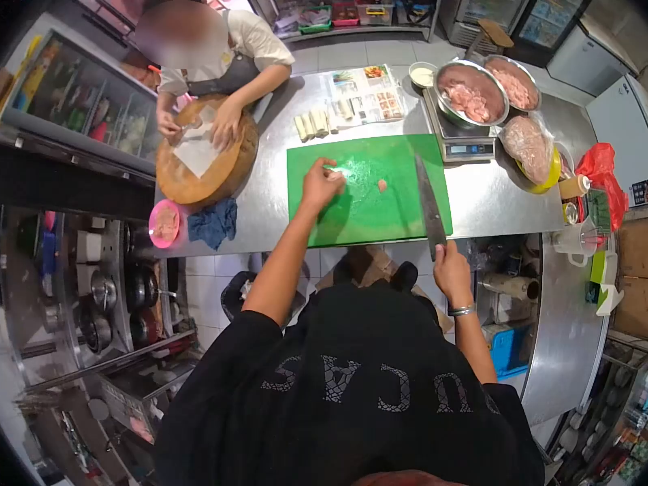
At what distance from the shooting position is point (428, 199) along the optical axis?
50.9 centimetres

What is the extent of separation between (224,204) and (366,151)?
0.441m

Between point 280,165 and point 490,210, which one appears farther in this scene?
point 280,165

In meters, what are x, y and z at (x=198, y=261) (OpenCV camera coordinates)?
(-0.903, 0.129, 1.633)

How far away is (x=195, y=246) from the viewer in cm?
73.8

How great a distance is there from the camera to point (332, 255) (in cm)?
145.8

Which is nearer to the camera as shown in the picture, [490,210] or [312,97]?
[490,210]

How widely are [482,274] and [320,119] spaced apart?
115.2cm

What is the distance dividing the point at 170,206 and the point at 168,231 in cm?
8.7

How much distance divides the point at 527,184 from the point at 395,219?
1.472ft

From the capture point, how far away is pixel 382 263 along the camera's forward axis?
141.6 centimetres

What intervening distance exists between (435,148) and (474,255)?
35.28 inches

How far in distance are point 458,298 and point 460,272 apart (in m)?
0.053

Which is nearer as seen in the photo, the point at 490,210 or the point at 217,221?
the point at 490,210

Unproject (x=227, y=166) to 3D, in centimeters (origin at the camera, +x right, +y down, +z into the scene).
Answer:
(-27.0, -21.1, 63.7)

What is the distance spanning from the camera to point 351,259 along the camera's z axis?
1.414 metres

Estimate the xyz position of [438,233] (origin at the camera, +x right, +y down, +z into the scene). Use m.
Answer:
(0.251, -0.021, 0.510)

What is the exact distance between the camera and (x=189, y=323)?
1.580 meters

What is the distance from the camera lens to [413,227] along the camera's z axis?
0.610 metres

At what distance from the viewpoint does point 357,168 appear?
65.0cm

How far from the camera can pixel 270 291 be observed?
0.429m
